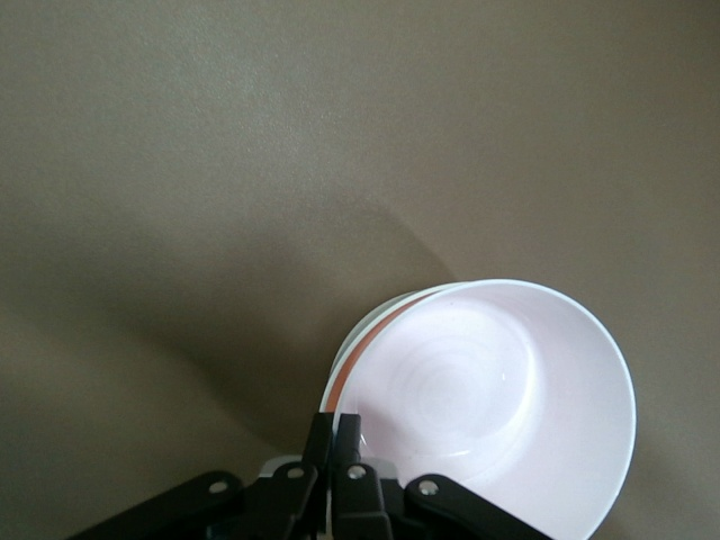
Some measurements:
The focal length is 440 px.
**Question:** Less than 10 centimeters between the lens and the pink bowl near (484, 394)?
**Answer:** No.

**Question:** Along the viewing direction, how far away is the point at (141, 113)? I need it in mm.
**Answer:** 172 millimeters.

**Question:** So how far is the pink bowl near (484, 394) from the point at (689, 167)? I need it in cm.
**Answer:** 16.7 centimeters.

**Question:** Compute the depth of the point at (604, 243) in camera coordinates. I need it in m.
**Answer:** 0.226 meters.

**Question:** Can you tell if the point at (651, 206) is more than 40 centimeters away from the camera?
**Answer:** No.

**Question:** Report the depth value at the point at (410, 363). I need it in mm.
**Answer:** 189 millimeters.

